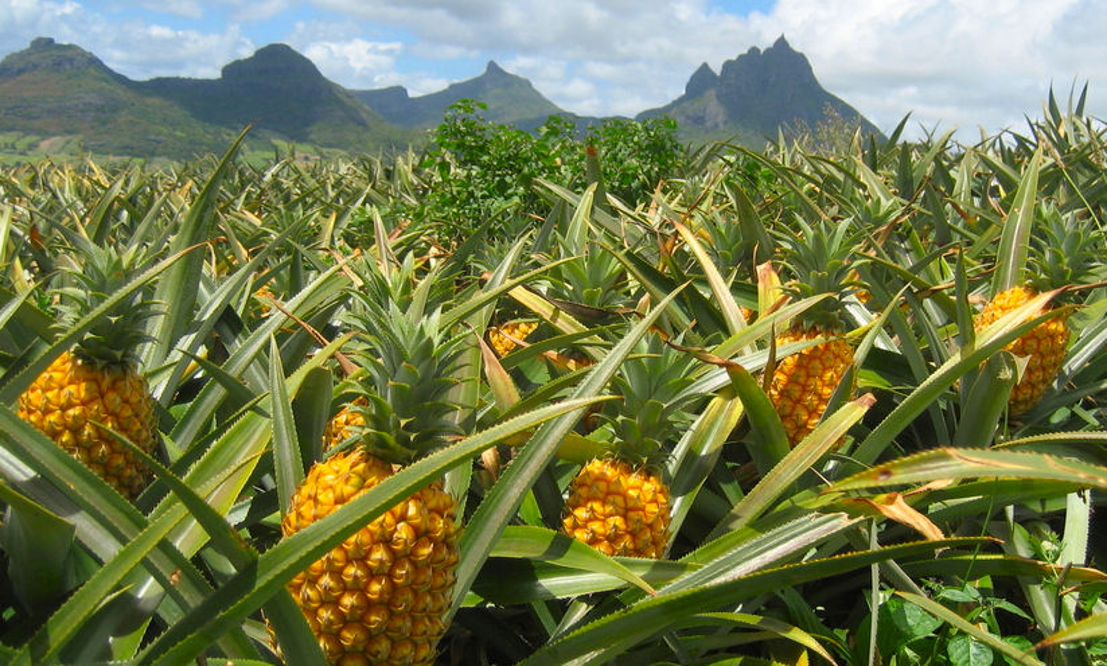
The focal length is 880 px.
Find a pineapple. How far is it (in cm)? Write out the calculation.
Location: (98, 376)
Edges: (98, 249), (98, 472)
Apparent span = 472 - 249 = 223 px
Actual span ≈ 27.0 cm
Distance = focal length * actual span / apparent span = 880 * 27.0 / 223 = 106.5 cm
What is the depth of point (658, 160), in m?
1.241
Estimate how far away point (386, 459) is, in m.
1.053
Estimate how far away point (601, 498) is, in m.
1.066
